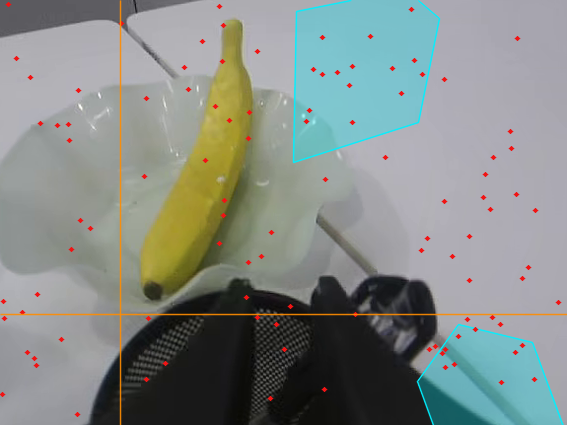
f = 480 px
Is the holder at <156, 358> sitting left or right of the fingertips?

left

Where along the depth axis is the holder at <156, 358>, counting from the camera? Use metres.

0.170 metres

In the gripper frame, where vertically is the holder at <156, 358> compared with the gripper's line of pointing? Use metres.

0.051 metres down

